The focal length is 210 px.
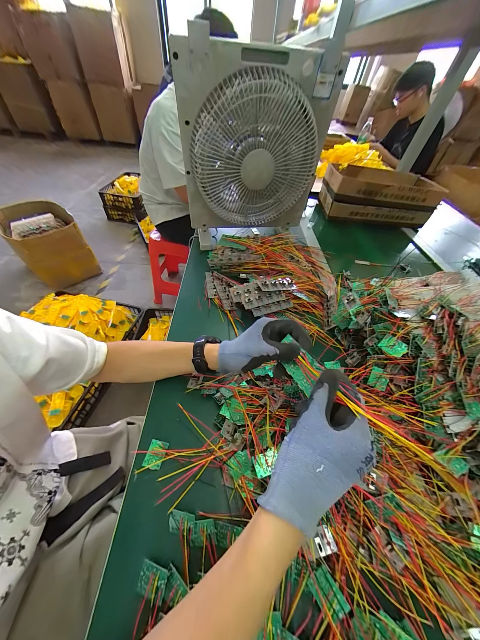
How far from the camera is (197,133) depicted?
1.617ft

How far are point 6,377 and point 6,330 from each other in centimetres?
5.6

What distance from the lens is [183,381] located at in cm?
39.5

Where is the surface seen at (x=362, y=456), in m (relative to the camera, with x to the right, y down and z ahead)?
(0.104, 0.116, 0.180)

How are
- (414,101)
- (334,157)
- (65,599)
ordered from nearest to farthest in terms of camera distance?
(65,599) < (334,157) < (414,101)

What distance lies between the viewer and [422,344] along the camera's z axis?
0.33 meters

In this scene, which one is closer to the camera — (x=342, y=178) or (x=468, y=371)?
(x=468, y=371)

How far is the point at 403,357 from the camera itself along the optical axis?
0.34 m

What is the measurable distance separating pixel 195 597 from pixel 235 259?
55.0 cm

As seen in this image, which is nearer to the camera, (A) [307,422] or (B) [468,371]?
(A) [307,422]

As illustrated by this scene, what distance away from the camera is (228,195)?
1.879 ft

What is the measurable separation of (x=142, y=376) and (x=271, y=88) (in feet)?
2.30

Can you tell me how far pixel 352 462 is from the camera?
0.18 meters

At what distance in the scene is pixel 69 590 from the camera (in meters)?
0.29

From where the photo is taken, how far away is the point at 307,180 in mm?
586

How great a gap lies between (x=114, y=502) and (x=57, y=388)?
0.24 m

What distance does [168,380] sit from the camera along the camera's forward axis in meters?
0.39

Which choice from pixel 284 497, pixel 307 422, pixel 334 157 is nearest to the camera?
pixel 284 497

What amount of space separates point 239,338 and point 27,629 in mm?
436

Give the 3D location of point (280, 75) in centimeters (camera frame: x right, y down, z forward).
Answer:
(9.0, -53.9, 46.8)

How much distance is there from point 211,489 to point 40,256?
71.31 inches

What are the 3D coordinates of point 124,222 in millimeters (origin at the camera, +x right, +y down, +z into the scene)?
(-1214, -1020, 2222)

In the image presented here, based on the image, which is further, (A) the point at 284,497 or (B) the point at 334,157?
(B) the point at 334,157
